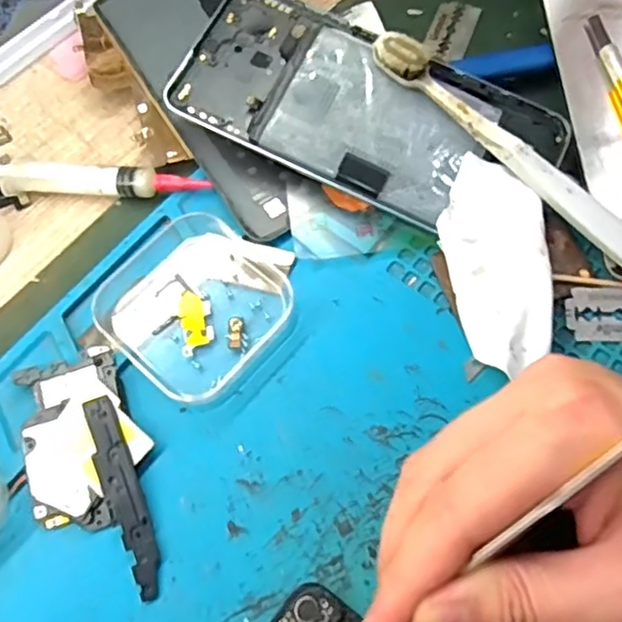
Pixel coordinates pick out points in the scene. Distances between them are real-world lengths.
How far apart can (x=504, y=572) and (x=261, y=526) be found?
9.3 cm

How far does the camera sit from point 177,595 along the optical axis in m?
0.237

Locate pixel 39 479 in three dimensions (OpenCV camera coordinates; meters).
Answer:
(-0.096, 0.059, 0.248)

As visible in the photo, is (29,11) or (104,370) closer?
(104,370)

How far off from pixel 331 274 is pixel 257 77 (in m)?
0.096

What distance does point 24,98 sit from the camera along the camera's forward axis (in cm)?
33.7

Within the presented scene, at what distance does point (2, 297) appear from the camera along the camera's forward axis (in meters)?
0.294

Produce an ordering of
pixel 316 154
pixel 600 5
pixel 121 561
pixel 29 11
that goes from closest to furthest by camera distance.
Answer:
pixel 121 561 < pixel 316 154 < pixel 600 5 < pixel 29 11

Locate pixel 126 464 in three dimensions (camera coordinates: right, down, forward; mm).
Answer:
(-66, 55, 249)

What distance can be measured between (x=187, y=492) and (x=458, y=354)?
114 millimetres

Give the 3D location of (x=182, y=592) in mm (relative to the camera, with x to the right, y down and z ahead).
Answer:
(-43, 95, 237)

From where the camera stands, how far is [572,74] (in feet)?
0.950

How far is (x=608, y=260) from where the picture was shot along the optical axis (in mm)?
257

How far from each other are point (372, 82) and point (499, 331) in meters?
0.124

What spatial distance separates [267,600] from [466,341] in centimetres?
11.7

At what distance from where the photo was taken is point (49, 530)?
247 mm

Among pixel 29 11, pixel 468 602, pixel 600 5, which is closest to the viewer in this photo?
pixel 468 602

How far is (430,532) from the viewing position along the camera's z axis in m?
0.182

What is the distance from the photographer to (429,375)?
25.6 cm

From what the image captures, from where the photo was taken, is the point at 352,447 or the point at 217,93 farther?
the point at 217,93

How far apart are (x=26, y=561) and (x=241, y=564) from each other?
7.5 cm

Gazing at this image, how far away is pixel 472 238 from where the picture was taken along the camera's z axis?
0.859ft

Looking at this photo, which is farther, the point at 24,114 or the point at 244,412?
the point at 24,114
